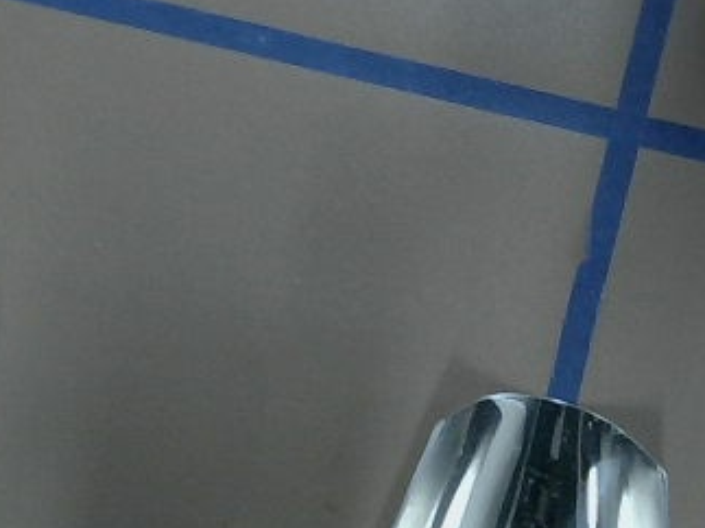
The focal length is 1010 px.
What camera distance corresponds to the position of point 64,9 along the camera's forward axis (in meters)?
0.34

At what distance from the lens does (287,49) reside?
32.7cm

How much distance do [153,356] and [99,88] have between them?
0.283ft

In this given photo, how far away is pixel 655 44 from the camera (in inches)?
12.45

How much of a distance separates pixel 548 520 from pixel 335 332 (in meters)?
0.09

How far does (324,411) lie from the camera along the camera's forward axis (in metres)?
0.32

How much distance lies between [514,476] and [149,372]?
0.390 feet

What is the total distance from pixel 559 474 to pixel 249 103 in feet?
0.49

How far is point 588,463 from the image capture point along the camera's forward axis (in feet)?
0.97

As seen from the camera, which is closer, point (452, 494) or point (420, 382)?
point (452, 494)

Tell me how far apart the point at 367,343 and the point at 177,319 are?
0.197ft

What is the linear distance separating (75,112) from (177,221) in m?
0.05

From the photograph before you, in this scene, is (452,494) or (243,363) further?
(243,363)

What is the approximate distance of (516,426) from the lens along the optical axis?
0.984 ft

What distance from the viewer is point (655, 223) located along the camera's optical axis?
312 millimetres

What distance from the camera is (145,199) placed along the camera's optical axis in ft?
1.08

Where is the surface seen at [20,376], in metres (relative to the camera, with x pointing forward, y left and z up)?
(0.329, 0.104, -0.036)

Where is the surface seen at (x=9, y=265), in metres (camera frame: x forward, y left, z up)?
(0.331, 0.107, -0.001)

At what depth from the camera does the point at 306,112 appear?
1.068 feet

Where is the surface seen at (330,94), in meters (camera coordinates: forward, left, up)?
(0.325, 0.007, 0.053)
